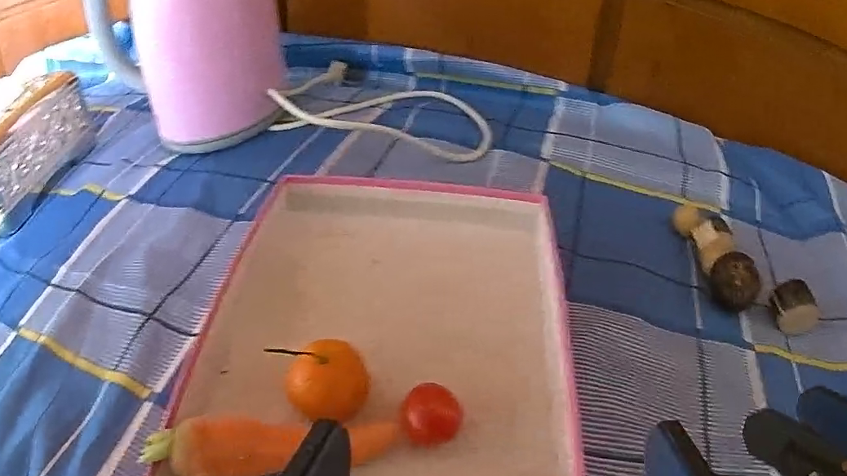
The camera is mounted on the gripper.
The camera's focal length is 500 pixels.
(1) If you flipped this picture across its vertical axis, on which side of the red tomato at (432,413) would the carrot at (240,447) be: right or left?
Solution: right
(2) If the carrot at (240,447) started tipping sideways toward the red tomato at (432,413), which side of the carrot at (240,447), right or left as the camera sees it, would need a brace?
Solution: right
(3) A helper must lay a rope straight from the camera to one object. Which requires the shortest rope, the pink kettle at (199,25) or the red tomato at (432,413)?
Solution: the red tomato
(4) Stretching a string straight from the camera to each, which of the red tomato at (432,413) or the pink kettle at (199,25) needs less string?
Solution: the red tomato
